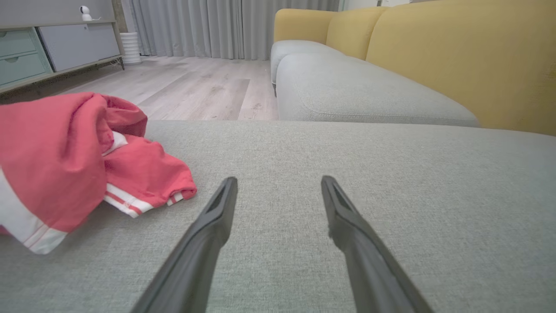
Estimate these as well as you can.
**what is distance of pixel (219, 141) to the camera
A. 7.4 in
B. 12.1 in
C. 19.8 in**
B

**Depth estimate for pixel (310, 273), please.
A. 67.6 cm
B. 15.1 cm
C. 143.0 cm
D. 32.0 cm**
B

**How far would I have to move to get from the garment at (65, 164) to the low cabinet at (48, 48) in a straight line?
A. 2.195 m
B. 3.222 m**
A

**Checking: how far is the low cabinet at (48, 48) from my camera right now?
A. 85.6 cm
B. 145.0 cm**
B

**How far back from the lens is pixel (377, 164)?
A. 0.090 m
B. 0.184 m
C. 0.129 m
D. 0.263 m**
D

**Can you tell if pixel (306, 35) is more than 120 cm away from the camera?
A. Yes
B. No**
A

